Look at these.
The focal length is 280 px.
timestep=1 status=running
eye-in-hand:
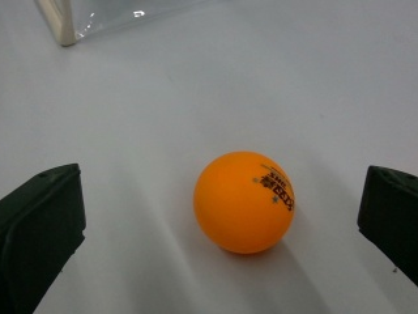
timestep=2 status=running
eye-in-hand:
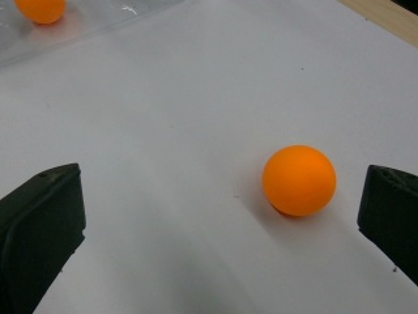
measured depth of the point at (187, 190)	17.5 cm
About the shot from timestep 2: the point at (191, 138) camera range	19.5 cm
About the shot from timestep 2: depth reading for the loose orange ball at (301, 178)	14.7 cm
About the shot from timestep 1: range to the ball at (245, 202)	9.8 cm
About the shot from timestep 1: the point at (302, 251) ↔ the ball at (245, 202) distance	4.7 cm
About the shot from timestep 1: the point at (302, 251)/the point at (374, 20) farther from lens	the point at (374, 20)
